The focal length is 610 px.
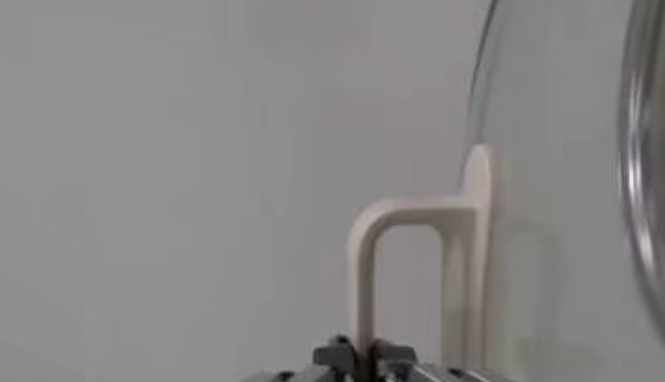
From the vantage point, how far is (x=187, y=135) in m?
0.528

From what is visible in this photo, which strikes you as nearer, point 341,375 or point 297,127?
point 341,375

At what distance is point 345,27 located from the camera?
518mm

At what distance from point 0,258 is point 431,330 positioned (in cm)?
39.1

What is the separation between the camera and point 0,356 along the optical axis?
1.803 feet

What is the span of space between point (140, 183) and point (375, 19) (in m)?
0.245

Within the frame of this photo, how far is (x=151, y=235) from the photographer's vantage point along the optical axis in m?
0.537

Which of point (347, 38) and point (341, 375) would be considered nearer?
point (341, 375)

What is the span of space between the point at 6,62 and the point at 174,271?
230 millimetres

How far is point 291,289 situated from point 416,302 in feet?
0.368

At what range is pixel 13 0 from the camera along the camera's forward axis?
52.3 cm

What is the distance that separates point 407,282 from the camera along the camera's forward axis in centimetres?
54.5

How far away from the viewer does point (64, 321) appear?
0.545 m

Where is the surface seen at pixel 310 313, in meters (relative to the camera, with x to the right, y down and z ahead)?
(-0.020, 0.109, 0.542)

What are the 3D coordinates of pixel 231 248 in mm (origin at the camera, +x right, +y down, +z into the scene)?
(-88, 51, 536)

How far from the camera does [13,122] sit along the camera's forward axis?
0.531 meters
